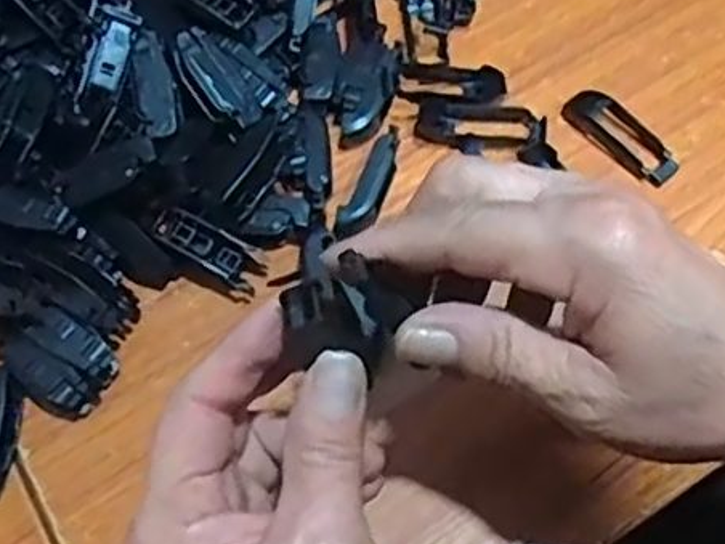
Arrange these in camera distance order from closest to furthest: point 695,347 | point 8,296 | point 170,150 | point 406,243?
1. point 695,347
2. point 406,243
3. point 8,296
4. point 170,150

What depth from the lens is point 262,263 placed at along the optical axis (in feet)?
1.258

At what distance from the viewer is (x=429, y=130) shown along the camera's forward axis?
1.329 ft

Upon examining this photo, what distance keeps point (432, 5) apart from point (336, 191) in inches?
4.29

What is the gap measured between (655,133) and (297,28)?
16.7 cm

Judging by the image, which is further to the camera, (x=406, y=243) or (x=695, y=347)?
(x=406, y=243)

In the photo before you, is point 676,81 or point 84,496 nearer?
point 84,496

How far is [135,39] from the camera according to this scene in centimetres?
39.5

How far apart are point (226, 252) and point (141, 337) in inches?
1.95

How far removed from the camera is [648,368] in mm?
238

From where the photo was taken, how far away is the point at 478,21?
43.5 cm

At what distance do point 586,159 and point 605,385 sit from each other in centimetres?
17.8

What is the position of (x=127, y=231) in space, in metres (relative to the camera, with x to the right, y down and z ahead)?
(-0.097, -0.017, 0.380)

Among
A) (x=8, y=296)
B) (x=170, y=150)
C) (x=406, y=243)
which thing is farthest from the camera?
(x=170, y=150)

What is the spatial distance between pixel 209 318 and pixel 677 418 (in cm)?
20.4

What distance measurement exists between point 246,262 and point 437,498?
0.124 metres

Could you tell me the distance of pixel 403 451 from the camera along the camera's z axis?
0.347m

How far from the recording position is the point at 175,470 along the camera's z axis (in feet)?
0.852

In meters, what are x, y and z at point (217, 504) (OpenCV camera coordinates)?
(-0.041, 0.066, 0.261)

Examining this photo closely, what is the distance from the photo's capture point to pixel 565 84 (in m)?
0.416

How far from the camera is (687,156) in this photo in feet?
1.290

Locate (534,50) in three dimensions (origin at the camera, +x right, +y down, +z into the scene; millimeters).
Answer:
(82, -105, 426)
